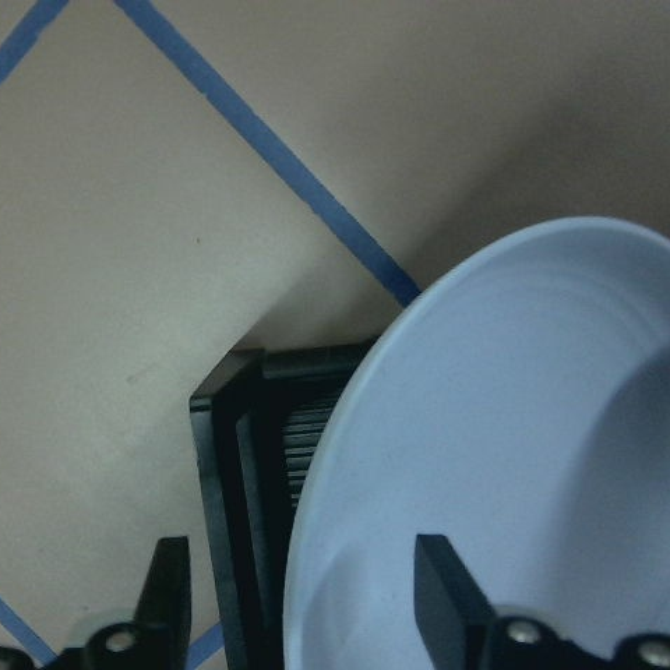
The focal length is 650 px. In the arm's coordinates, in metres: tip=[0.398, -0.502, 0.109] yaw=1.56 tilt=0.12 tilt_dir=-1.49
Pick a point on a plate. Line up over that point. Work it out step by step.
Plate: at (515, 422)
Where the gripper would land: (304, 536)
Error right in the picture ~ 0.069 m
Error up in the picture ~ 0.021 m
Picture right, in the arm's axes = (cos(yaw), sin(yaw)) = (cos(1.56), sin(1.56)) = (0.011, 1.000)
Picture up, in the arm's axes = (-sin(yaw), cos(yaw)) = (-1.000, 0.011)
Move = error right * picture right + error up * picture up = 0.069 * (0.011, 1.000) + 0.021 * (-1.000, 0.011) = (-0.020, 0.069) m
New position = tip + move = (0.398, -0.502) + (-0.020, 0.069) = (0.378, -0.433) m
Length of the move = sqrt((-0.020)**2 + 0.069**2) = 0.072 m
Already lined up (within 0.02 m)? 0.072 >= 0.02, so no
